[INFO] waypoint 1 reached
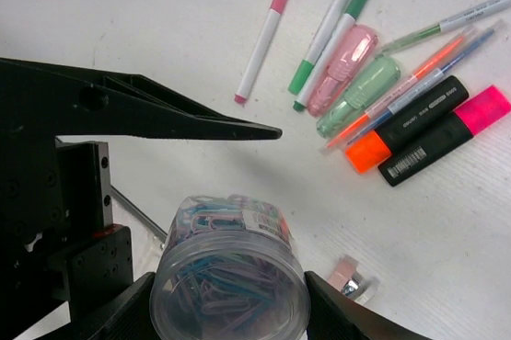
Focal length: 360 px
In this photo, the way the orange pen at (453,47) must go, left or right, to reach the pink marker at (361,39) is left.
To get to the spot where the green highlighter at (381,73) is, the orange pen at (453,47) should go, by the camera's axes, 5.2 cm left, 1.4 cm down and 1.8 cm forward.
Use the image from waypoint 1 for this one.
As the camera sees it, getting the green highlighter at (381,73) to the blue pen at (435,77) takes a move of 4.0 cm right, 0.8 cm down and 1.2 cm back.
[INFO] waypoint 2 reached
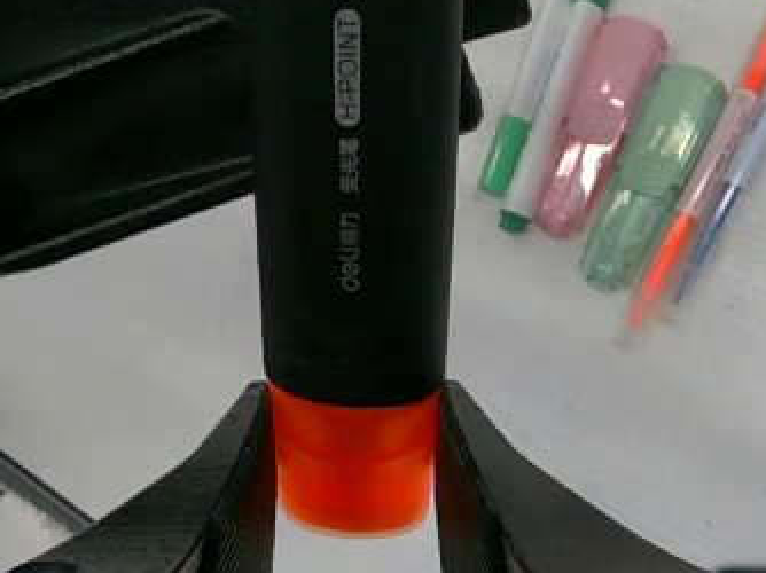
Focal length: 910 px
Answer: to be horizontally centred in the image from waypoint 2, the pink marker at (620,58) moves left.
